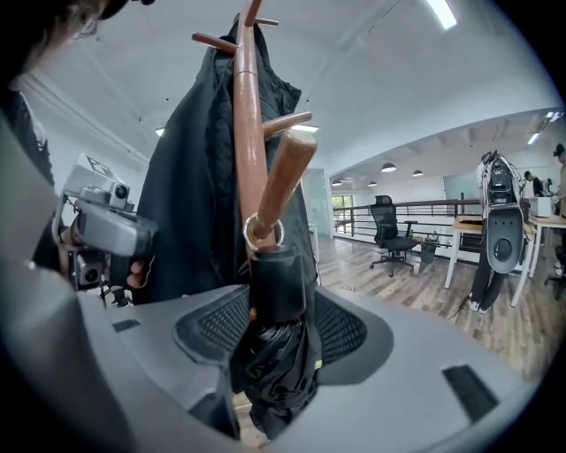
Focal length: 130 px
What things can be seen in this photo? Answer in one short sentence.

There is a wooden coat stand with dark jackets, a folded black umbrella, an office chair, desks and a grey gripper.

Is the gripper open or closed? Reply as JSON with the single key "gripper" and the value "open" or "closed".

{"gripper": "open"}

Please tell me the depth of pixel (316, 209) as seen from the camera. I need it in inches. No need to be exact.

About 168 inches.

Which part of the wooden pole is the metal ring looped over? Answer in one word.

Peg

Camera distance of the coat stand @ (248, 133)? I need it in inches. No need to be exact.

About 5 inches.

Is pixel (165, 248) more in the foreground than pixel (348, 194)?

Yep.

